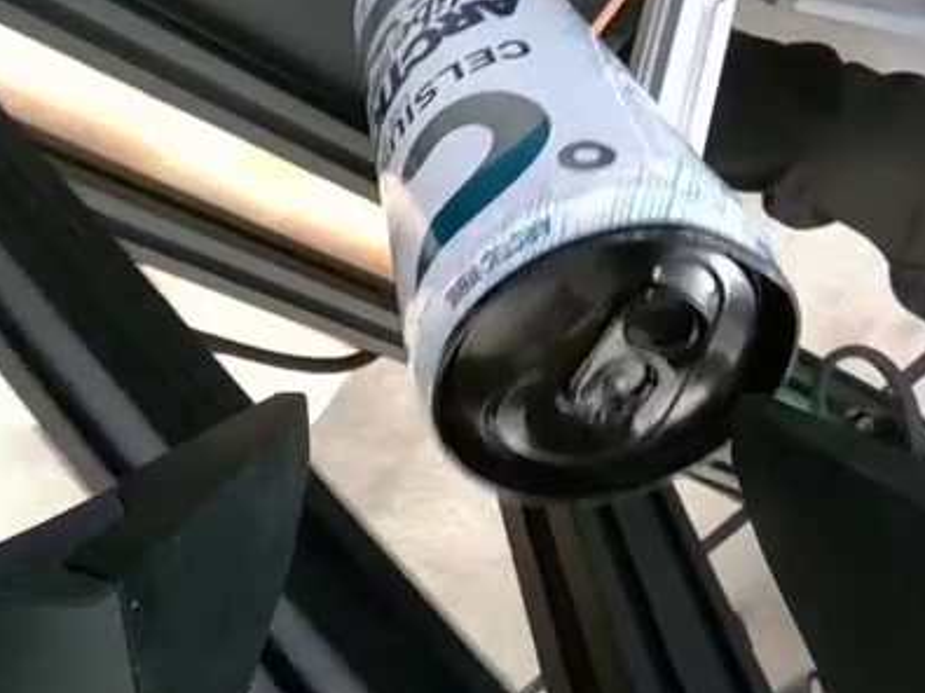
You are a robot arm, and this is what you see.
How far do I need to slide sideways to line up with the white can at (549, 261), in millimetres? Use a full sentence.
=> Lining my fingers up with the white can at (549, 261) takes a sideways move of 2 millimeters right.
